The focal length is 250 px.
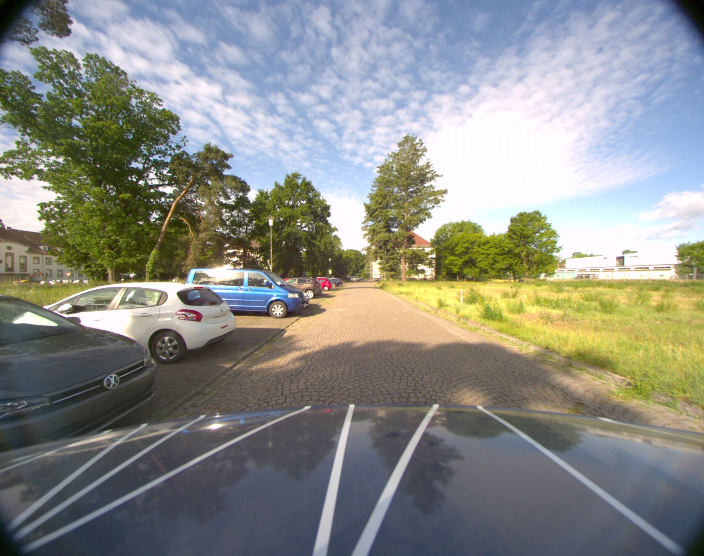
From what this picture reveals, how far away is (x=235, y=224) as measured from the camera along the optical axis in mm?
50851

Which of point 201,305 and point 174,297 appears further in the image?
point 201,305

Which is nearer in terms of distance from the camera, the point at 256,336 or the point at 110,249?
the point at 256,336

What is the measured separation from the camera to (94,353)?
9.30ft

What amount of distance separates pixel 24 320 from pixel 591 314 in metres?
14.5

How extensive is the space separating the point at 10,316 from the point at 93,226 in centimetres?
3893

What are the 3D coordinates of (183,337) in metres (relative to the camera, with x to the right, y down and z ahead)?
(-3.04, 1.08, 4.49)

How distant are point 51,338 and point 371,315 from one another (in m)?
9.22

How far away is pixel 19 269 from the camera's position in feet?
233

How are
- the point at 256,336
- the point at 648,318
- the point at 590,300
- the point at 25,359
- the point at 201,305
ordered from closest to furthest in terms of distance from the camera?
1. the point at 25,359
2. the point at 201,305
3. the point at 256,336
4. the point at 648,318
5. the point at 590,300

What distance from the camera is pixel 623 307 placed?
1144 centimetres

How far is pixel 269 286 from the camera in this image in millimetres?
9573

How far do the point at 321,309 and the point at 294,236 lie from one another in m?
44.7

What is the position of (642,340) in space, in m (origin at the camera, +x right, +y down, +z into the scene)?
(6.69, 1.45, 5.70)

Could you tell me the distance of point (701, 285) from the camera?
19.9m

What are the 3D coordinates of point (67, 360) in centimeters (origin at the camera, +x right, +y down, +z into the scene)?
(-296, 86, 258)

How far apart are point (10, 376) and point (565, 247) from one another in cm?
4953

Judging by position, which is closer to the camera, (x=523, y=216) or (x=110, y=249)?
(x=110, y=249)

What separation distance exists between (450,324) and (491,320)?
1.90 meters

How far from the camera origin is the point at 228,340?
5.53 meters

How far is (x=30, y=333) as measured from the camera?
295 cm

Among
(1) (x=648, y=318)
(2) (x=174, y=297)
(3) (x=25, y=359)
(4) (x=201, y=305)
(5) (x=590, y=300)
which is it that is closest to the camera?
(3) (x=25, y=359)

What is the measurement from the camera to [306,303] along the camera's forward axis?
11.1m
